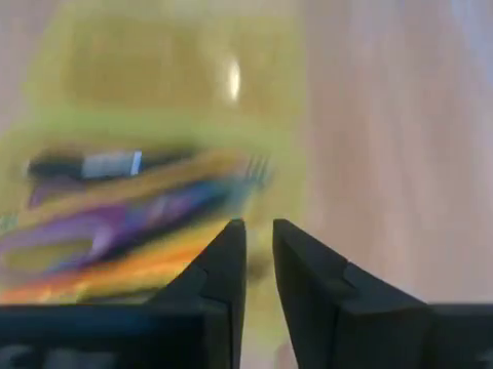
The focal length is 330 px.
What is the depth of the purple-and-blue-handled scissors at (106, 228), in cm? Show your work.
Actual size ~ 3.1 cm
Opposite edges: (100, 207), (112, 248)
Size in the image = sqrt((112 - 100)**2 + (248 - 207)**2) = 43 px
Distance = focal length * actual size / size in the image = 330 * 3.1 / 43 = 23.8 cm
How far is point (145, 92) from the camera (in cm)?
27.3
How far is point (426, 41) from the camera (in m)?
0.296
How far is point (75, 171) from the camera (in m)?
0.247
